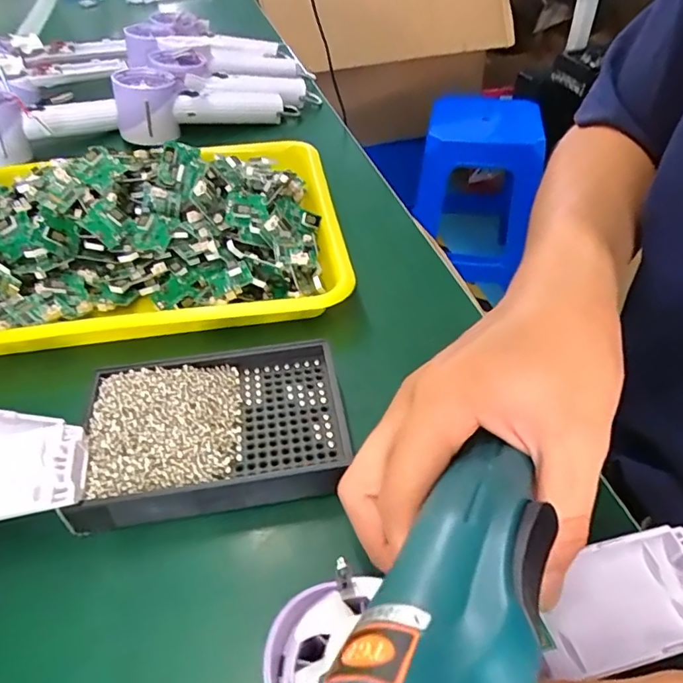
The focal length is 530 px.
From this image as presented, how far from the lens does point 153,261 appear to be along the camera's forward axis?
0.385 metres

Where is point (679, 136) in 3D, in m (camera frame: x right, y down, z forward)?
(0.166, -0.101, 0.259)

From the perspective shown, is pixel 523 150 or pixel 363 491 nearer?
pixel 363 491

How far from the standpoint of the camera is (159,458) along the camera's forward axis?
0.855 feet

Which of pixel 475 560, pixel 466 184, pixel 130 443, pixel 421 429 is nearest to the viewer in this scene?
pixel 475 560

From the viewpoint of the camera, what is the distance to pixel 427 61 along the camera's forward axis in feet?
4.538

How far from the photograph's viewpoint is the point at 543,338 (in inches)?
7.77

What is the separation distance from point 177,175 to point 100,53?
1.507 ft

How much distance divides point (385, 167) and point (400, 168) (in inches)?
1.85

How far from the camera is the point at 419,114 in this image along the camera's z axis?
5.059ft

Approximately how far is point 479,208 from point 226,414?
1.420 meters

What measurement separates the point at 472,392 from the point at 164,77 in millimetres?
532

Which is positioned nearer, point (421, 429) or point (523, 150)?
point (421, 429)

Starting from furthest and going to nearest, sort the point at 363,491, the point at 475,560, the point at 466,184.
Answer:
the point at 466,184
the point at 363,491
the point at 475,560

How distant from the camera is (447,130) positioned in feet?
4.234

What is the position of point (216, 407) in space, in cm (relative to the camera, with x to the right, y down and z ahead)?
(-6.8, 3.6, 28.7)

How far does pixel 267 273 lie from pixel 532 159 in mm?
992

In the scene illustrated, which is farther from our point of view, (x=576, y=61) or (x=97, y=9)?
(x=576, y=61)

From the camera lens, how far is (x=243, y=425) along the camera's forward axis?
28.2 cm

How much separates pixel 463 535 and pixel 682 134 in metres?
0.231

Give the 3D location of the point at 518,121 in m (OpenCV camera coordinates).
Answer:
(0.422, -0.524, 1.253)

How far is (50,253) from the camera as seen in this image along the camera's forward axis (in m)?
0.368

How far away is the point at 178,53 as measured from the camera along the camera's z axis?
1.952 ft
